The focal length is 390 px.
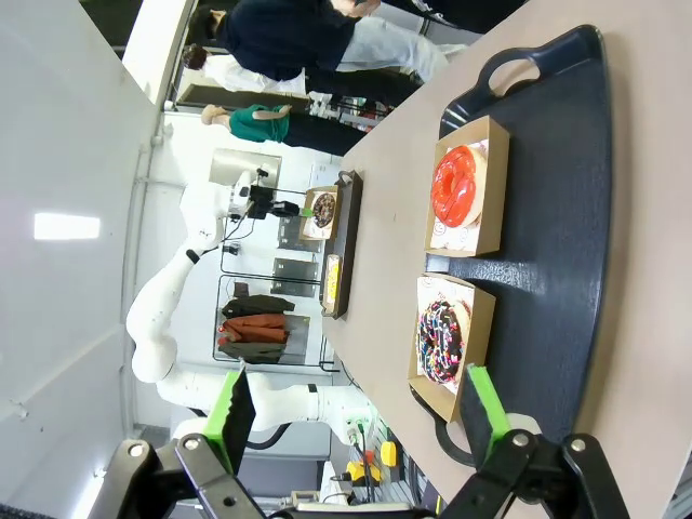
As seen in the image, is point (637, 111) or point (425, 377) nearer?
point (637, 111)

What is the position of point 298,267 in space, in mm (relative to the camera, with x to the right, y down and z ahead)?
(-576, -7, 4630)

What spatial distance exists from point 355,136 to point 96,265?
2.638 meters

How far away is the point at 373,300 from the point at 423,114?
0.374m

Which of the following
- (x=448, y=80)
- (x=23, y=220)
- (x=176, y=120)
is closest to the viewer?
(x=448, y=80)

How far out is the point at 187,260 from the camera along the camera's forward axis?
0.987 m

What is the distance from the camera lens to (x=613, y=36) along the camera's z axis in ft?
0.748

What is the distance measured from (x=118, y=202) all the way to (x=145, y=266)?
3.216ft

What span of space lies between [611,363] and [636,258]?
7.7 cm

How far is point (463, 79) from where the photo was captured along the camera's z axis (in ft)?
1.620

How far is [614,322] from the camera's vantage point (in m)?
0.234

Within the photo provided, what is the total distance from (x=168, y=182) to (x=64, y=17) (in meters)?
2.631

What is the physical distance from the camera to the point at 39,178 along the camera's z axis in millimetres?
2018

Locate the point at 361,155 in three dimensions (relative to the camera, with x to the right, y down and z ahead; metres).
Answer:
(0.038, -0.300, 1.012)

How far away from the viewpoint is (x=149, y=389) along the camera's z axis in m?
4.174

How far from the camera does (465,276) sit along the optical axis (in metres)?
0.444

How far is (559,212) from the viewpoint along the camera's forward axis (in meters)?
0.299

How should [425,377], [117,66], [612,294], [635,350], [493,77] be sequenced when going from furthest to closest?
[117,66] → [425,377] → [493,77] → [612,294] → [635,350]

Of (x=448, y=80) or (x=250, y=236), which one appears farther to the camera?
(x=250, y=236)

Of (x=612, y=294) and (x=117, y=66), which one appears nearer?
(x=612, y=294)

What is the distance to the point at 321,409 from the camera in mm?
1088

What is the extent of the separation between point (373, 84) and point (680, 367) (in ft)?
8.377

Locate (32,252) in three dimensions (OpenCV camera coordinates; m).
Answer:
(-2.151, -0.107, 2.065)
